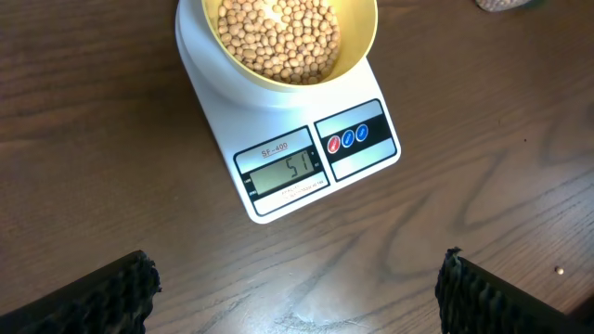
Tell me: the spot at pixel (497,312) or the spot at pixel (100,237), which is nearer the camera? The spot at pixel (497,312).
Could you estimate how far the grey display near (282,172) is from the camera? 24.9cm.
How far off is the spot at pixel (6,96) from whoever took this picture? 22.5cm.
